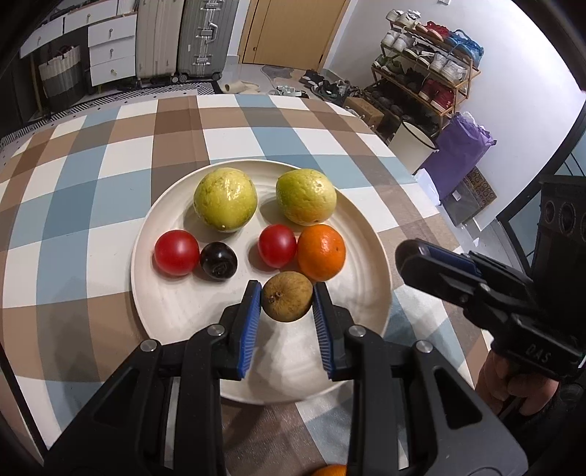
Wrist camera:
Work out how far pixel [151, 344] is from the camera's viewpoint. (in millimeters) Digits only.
64
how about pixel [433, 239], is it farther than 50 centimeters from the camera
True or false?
False
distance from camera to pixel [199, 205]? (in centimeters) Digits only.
17.1
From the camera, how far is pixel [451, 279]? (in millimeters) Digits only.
90
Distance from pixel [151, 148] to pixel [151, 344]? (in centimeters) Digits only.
26.6
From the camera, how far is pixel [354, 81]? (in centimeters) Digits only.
197.3
